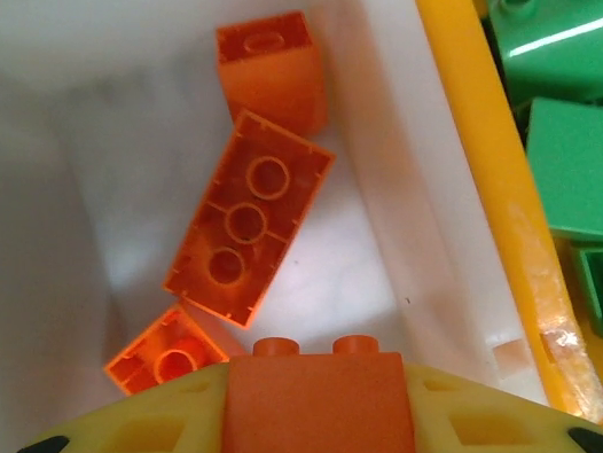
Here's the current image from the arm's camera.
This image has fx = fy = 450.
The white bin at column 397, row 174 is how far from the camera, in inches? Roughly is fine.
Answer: 4 in.
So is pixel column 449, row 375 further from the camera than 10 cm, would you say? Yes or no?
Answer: No.
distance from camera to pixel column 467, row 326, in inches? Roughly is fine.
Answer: Looks like 4 in.
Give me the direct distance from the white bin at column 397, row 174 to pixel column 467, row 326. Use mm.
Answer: Approximately 39 mm.
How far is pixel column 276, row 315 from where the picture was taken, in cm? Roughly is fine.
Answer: That's 17 cm.
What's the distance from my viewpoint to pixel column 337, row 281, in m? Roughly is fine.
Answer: Looks like 0.17 m.
